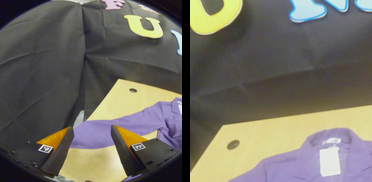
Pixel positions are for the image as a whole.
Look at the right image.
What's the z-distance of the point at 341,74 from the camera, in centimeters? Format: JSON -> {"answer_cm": 48.0}
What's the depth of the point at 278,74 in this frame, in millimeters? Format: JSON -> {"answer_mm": 540}
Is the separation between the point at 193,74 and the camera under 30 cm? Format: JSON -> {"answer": false}
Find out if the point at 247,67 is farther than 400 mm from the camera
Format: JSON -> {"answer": true}
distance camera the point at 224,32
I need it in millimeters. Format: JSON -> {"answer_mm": 509}
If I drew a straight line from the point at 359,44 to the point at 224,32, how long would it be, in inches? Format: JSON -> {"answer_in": 17.6}
